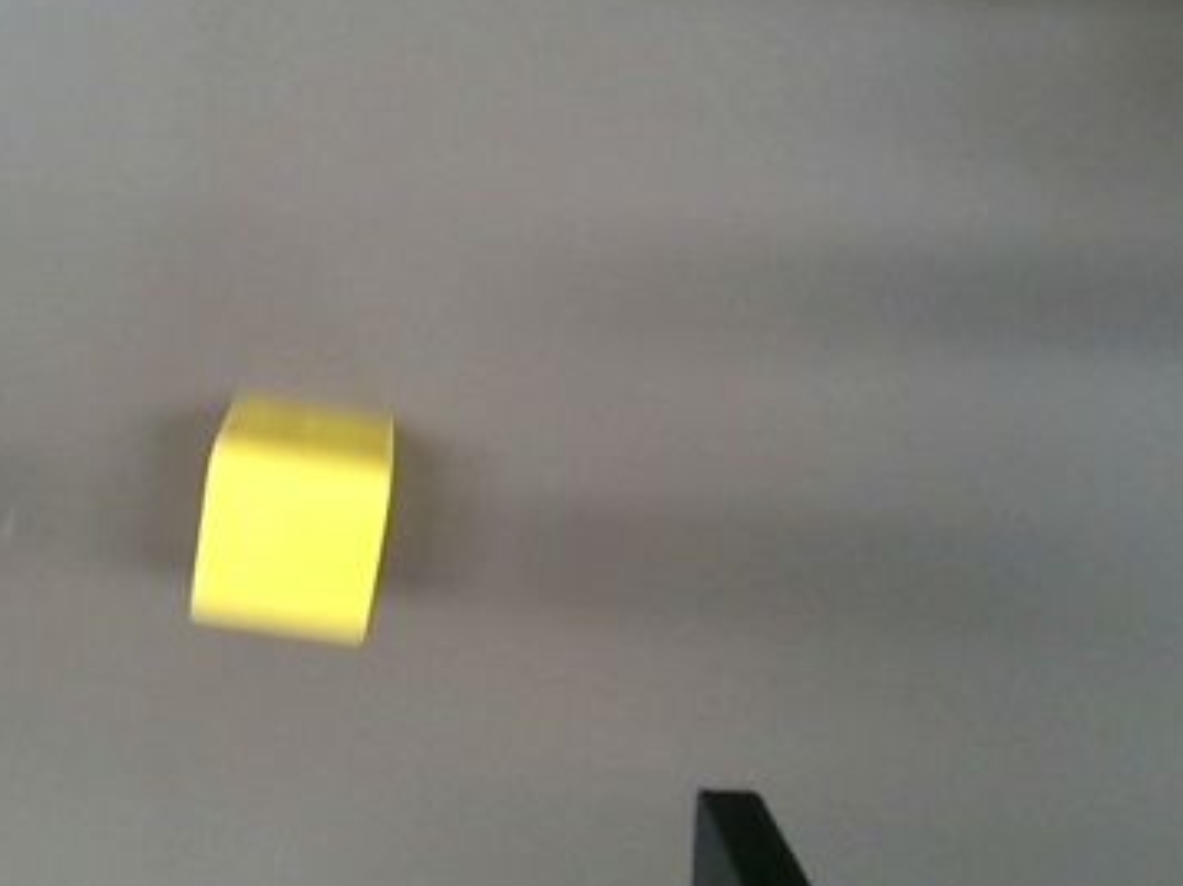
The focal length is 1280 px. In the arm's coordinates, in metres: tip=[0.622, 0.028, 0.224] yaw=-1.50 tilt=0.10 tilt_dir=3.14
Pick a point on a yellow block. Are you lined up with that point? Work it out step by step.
Yellow block: pixel (299, 474)
Spot straight below the gripper: (376, 389)
Gap right in the image ≈ -0.021 m
Gap up in the image ≈ -0.012 m
Image right, in the arm's axes = (cos(yaw), sin(yaw)) = (cos(-1.50), sin(-1.50)) = (0.071, -0.997)
Image up, in the arm's axes = (-sin(yaw), cos(yaw)) = (0.997, 0.071)
Move = gap right * image right + gap up * image up = -0.021 * (0.071, -0.997) + (-0.012) * (0.997, 0.071) = (-0.013, 0.020) m
New position = tip + move = (0.622, 0.028) + (-0.013, 0.020) = (0.609, 0.048) m
Length of the move = sqrt((-0.013)^2 + 0.020^2) = 0.024 m
Lined up (within 0.02 m)? 0.024 >= 0.02, so no
